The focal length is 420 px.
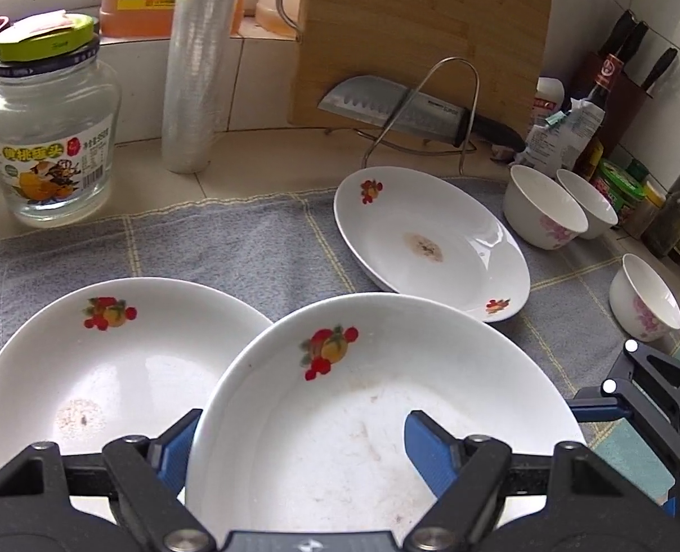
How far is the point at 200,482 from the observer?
11.0cm

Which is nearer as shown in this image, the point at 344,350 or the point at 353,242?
the point at 344,350

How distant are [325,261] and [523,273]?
17.7 cm

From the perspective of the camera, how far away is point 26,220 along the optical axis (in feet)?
0.858

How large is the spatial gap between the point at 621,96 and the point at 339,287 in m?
0.631

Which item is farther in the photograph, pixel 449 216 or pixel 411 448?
pixel 449 216

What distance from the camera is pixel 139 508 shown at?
0.061m

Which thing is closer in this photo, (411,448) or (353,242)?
(411,448)

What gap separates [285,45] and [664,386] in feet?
1.384

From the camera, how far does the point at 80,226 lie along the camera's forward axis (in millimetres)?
274

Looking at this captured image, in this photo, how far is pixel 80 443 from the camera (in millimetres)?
175

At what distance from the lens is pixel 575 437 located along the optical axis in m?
0.158

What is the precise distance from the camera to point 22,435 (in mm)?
157

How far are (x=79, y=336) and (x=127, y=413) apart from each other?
0.168 ft

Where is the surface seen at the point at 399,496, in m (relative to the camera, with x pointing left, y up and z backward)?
(-0.025, -0.086, -0.149)

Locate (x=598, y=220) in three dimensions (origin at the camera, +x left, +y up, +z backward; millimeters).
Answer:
(-336, 79, -468)

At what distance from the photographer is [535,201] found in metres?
0.478

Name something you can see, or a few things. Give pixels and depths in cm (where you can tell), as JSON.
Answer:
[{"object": "cutting board", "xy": [416, 35], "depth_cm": 36.5}, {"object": "grey towel", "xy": [230, 243], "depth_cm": 30.3}, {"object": "glass jar", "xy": [44, 137]}, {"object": "knife", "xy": [410, 113], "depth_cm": 40.3}]
